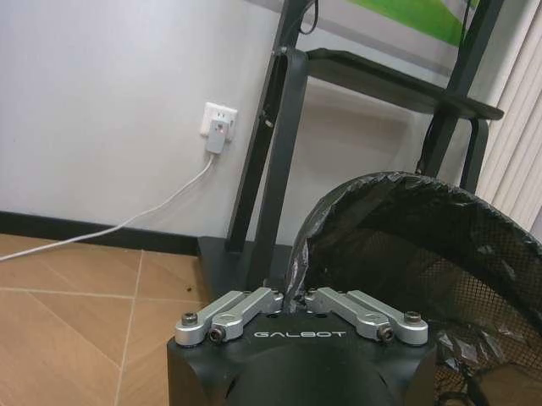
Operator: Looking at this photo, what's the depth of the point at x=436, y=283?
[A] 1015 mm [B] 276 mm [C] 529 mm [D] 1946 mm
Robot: B
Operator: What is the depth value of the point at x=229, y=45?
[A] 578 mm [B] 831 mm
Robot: B
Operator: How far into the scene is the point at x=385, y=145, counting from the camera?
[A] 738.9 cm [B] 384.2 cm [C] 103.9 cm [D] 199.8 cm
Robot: C
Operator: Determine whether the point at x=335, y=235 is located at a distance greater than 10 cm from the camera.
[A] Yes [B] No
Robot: A
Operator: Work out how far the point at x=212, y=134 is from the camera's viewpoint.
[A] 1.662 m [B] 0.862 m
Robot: B
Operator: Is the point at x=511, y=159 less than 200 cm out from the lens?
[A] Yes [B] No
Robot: A
